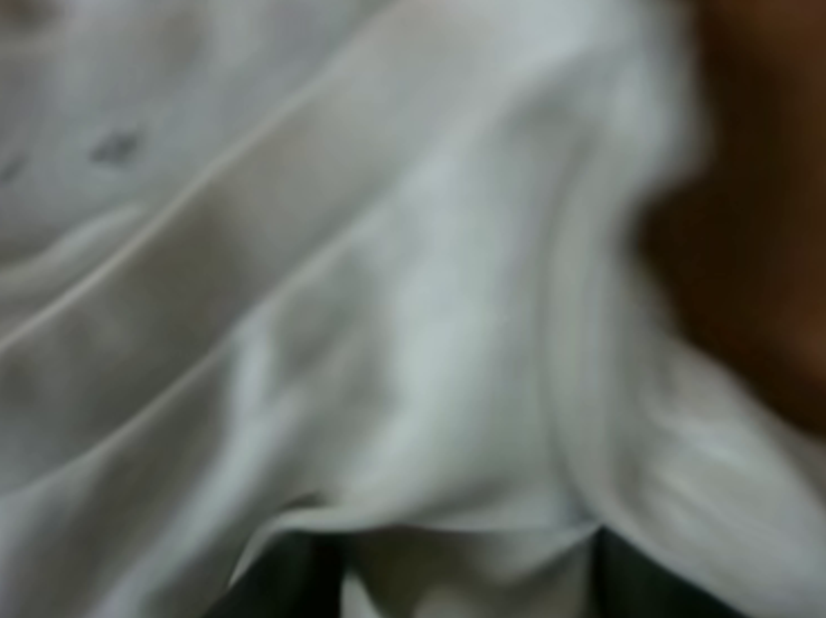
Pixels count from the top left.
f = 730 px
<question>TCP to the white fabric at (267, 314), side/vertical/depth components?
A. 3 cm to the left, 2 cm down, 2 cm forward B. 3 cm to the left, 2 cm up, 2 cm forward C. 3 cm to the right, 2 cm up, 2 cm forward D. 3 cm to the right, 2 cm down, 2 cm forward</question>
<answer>B.</answer>
